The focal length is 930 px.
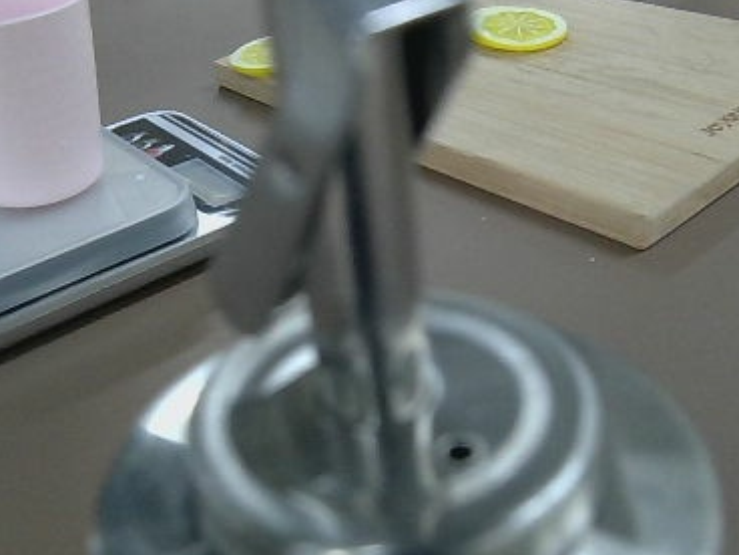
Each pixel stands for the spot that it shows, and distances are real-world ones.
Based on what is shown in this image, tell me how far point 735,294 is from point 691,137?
0.108 metres

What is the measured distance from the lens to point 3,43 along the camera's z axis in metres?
0.351

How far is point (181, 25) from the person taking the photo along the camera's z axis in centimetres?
73.0

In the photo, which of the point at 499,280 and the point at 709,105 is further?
the point at 709,105

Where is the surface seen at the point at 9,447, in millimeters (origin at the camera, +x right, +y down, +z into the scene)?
(-129, 61, 333)

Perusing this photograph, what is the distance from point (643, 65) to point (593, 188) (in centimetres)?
14.8

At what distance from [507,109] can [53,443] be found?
0.290m

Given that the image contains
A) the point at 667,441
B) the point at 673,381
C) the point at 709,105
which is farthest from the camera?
the point at 709,105

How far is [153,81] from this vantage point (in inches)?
24.92

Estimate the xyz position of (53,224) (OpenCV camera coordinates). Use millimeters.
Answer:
(-133, -22, 391)

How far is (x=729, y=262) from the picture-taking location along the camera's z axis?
387 mm

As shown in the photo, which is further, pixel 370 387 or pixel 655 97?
pixel 655 97

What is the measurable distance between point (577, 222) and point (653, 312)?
7.0 centimetres

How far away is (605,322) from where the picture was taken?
360 mm

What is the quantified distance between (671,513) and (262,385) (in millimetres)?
40

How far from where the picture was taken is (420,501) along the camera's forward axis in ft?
0.248

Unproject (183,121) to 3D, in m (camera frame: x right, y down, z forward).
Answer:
(-0.102, -0.086, 0.513)

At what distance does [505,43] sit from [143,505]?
514mm

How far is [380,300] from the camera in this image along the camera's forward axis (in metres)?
0.069

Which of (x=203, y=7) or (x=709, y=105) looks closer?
(x=709, y=105)

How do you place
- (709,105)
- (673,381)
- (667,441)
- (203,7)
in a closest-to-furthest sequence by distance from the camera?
(667,441) < (673,381) < (709,105) < (203,7)

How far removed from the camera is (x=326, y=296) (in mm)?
70

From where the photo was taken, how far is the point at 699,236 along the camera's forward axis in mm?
405
